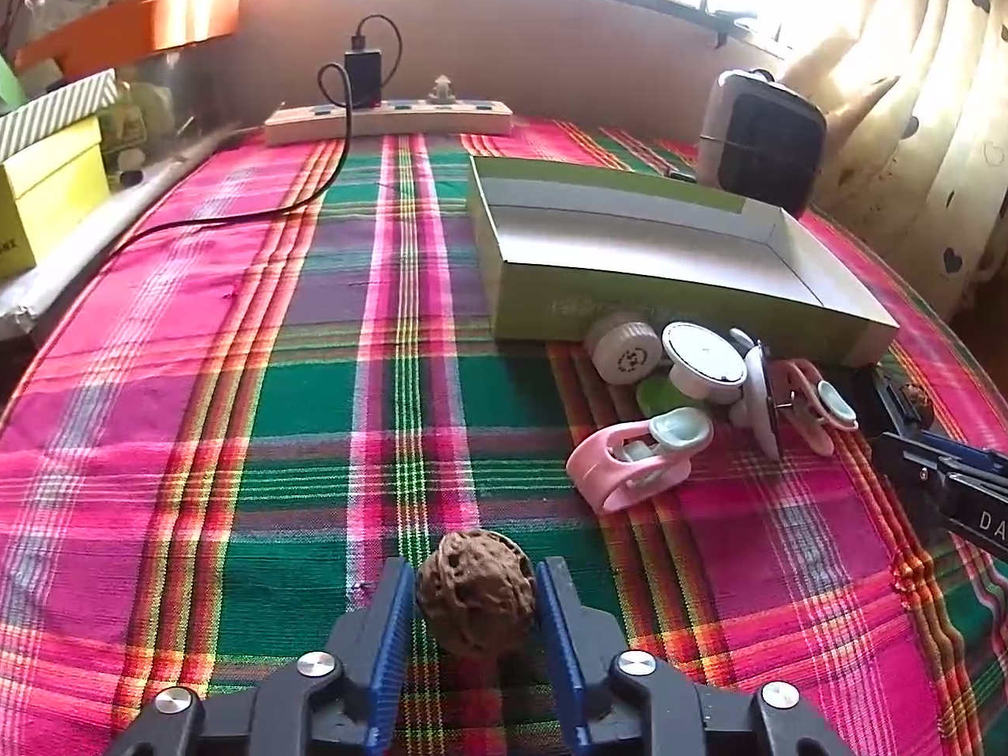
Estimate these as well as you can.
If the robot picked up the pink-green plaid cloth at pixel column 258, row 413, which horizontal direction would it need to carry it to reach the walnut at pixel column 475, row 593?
right
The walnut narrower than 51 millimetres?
yes
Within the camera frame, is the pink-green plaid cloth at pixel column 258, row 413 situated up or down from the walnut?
up
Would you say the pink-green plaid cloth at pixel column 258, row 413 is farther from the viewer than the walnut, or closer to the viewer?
farther
